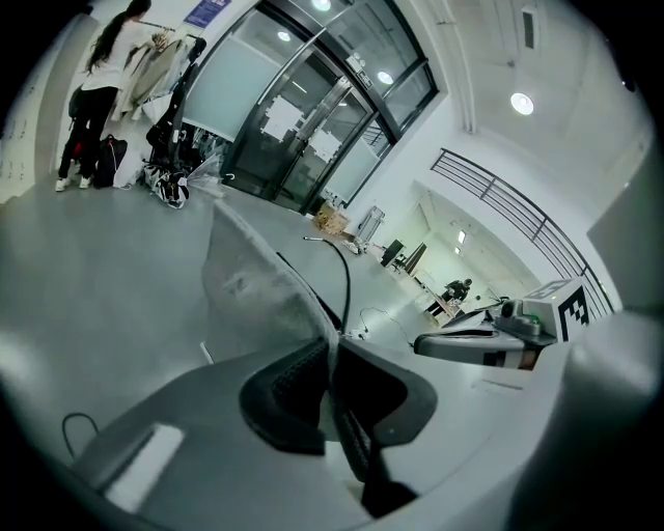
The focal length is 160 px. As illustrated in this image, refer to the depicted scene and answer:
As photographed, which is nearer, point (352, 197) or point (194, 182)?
point (194, 182)

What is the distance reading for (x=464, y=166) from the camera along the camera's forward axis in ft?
9.71

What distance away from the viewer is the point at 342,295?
1.70 meters

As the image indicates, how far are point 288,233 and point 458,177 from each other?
4387 millimetres

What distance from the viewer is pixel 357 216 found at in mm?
3674

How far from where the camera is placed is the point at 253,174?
2.14m

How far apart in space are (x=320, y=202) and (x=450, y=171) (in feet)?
11.84

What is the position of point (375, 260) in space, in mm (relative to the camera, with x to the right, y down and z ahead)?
(1154, -65, 3985)

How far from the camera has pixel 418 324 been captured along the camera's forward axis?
2415 millimetres

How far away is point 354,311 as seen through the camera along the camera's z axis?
1.57 m

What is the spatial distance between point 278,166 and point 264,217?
39.12 inches

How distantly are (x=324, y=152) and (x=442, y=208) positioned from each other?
14.213 feet

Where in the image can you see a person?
(93, 113)

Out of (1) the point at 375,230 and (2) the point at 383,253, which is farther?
(2) the point at 383,253

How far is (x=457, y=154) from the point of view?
303.5 centimetres

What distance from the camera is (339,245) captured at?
307.0 centimetres

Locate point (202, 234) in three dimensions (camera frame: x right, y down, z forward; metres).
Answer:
(-1.041, -0.232, 1.060)

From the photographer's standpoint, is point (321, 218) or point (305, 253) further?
point (321, 218)
